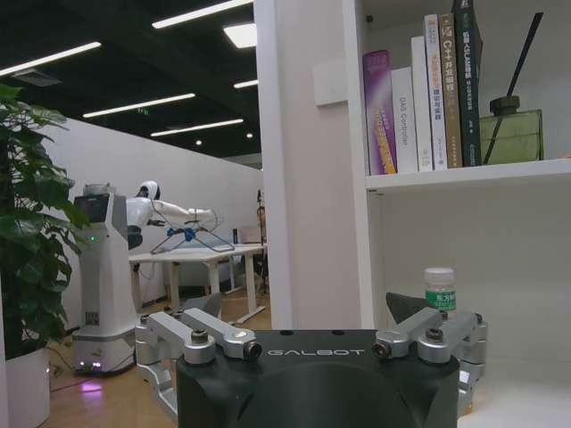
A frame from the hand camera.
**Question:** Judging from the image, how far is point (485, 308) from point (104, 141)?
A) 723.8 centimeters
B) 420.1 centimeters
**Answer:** B)

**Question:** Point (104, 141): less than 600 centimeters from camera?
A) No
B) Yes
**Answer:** B)

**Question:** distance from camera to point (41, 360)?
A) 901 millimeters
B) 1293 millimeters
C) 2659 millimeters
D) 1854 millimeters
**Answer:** D)

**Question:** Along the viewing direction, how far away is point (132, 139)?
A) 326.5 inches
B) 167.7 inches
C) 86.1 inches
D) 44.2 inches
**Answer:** B)

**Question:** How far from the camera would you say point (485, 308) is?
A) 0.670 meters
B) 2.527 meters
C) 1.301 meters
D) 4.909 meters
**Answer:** A)

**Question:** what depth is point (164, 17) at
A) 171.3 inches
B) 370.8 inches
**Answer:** A)

